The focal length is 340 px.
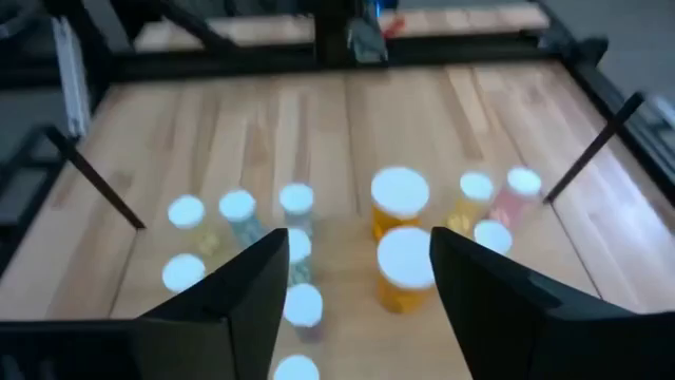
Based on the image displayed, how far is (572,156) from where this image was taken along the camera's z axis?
16.77 inches

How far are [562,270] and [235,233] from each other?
28.0cm

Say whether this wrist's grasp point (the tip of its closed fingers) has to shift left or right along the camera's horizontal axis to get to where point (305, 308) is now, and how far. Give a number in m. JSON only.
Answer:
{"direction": "left", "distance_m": 0.029}

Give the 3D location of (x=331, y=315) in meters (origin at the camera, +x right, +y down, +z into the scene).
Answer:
(-0.002, 0.102, 0.275)

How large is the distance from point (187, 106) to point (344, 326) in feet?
1.322

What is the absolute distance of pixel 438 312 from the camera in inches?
10.75

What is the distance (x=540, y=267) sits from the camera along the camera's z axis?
0.293m

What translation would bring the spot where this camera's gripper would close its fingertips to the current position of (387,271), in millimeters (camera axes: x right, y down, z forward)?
(24, 36, 117)

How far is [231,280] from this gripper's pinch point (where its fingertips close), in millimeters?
50

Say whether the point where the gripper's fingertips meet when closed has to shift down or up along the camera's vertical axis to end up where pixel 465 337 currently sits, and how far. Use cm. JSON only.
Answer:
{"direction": "down", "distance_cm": 1.9}

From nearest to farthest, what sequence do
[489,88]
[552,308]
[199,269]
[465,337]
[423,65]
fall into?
[552,308] → [465,337] → [199,269] → [489,88] → [423,65]

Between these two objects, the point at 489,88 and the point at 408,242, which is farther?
the point at 489,88

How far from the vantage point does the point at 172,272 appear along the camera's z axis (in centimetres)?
23.5

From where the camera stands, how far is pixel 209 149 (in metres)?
0.453

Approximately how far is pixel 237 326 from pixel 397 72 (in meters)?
0.538

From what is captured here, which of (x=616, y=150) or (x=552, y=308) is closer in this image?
(x=552, y=308)

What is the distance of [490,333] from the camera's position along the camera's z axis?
0.075 meters

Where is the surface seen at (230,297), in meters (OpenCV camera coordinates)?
(-0.019, 0.020, 0.064)

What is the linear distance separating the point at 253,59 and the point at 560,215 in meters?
0.461

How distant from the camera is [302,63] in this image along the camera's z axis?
0.538 metres

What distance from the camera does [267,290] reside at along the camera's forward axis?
8.0 centimetres

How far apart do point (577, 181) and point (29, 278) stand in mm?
611

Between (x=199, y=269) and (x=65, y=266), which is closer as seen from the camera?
(x=199, y=269)

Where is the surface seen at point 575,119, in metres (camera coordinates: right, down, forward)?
(0.330, -0.093, 0.467)

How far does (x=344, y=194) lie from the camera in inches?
15.81

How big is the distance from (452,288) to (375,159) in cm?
34.7

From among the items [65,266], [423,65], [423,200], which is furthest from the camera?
[423,65]
